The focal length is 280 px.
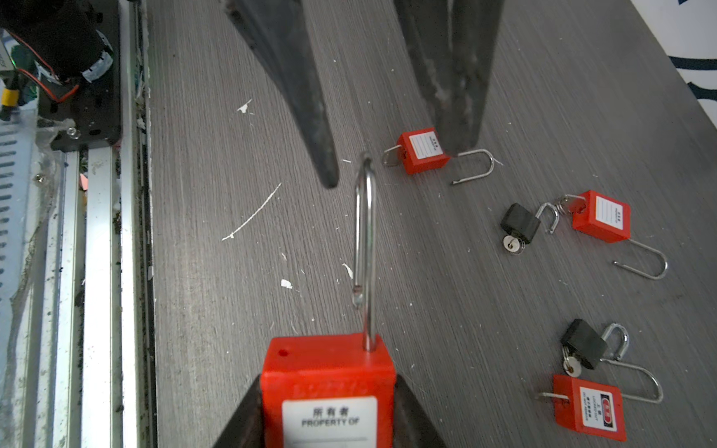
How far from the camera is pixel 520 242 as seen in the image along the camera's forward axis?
31.2cm

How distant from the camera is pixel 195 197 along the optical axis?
10.24 inches

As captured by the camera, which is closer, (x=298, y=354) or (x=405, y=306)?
(x=298, y=354)

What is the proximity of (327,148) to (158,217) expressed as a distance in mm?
253

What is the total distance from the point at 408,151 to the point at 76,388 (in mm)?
352

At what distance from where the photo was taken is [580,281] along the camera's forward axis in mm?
314

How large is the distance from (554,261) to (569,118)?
188mm

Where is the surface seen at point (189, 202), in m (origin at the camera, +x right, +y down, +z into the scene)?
(-0.168, -0.020, 0.257)

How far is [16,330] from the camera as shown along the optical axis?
19.2 cm

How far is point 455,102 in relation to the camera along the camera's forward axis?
0.273 feet

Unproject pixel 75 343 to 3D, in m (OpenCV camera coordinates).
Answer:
(-0.236, 0.093, 0.204)

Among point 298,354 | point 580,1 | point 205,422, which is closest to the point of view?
point 298,354

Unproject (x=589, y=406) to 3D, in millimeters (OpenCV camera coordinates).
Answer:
(191, 143, 253)

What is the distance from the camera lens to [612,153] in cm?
38.1

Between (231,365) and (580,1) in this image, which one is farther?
(580,1)

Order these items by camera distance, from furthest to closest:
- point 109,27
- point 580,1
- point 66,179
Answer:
point 580,1, point 109,27, point 66,179

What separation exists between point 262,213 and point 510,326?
0.262 meters

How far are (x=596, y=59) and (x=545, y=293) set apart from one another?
0.340 m

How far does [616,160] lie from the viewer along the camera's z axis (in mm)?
378

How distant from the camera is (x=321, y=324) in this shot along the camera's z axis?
0.247m

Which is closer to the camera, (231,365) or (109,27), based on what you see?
(231,365)

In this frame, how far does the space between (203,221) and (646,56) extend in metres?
0.633

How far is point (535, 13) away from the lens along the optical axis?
443 millimetres
